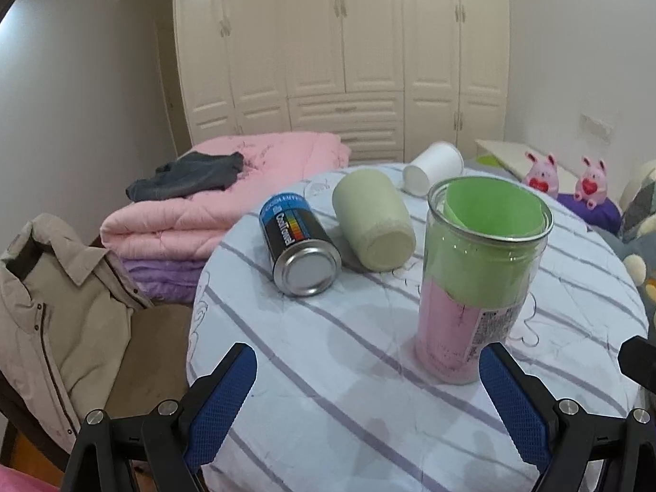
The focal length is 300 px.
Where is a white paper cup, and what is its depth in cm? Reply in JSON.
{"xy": [439, 162], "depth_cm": 42.0}
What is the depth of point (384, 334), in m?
0.233
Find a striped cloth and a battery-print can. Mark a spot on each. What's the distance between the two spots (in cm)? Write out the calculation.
Striped cloth: at (347, 452), depth ≈ 15.6 cm
Battery-print can: at (304, 257), depth ≈ 24.6 cm
Difference in the image plane ≈ 12.9 cm
Depth difference = 24.6 − 15.6 = 9.0 cm
Distance = √(difference in the image plane² + depth difference²) = √(12.9² + 9.0²) = 15.7 cm
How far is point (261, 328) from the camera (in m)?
0.237
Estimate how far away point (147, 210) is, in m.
0.795
